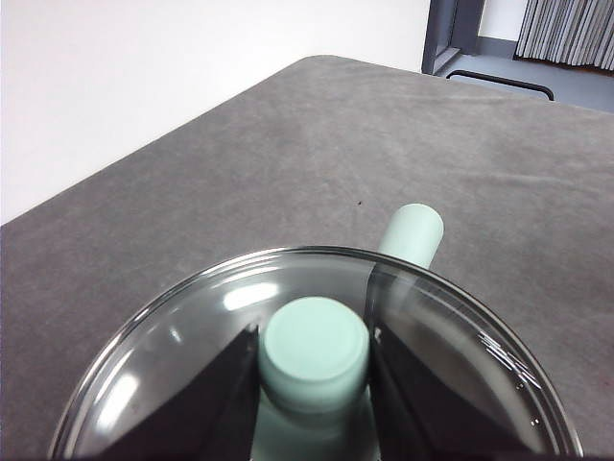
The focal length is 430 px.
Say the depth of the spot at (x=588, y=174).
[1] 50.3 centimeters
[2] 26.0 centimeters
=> [1] 50.3 centimeters
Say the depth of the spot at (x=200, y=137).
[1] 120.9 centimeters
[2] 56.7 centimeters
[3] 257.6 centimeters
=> [2] 56.7 centimeters
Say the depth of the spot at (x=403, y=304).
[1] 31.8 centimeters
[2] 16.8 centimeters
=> [2] 16.8 centimeters
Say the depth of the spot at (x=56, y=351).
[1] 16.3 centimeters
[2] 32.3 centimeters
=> [2] 32.3 centimeters
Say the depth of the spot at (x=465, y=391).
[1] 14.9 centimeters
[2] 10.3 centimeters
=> [1] 14.9 centimeters
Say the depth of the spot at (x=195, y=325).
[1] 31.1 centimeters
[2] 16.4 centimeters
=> [2] 16.4 centimeters
